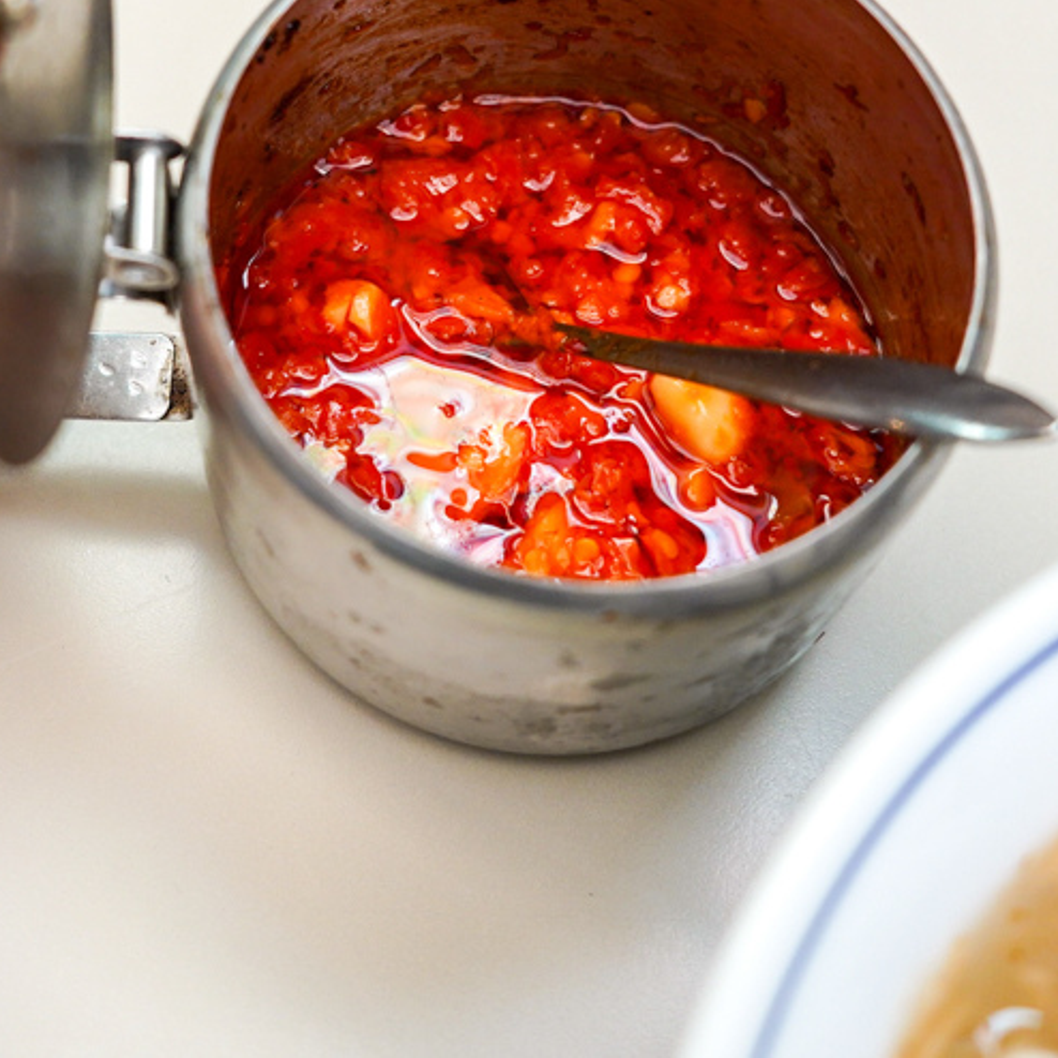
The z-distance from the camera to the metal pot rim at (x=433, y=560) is 0.228 m.
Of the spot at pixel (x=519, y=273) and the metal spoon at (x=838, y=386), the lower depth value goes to the metal spoon at (x=838, y=386).
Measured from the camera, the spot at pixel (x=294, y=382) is 0.283 m away.
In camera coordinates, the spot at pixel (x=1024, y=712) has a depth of 0.226 m.
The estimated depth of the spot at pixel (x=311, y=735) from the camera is 0.283 m.
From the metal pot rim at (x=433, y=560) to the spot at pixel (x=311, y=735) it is 0.063 m.
